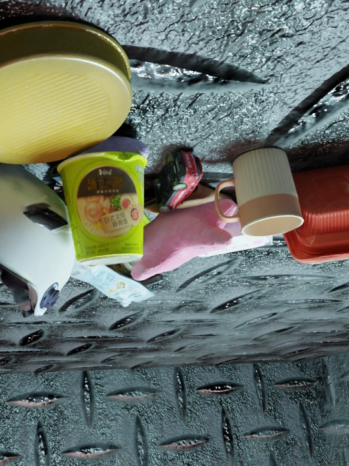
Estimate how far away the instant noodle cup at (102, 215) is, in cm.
72.1
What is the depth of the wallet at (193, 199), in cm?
97.7
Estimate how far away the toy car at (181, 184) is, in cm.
85.3
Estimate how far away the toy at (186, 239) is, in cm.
91.8
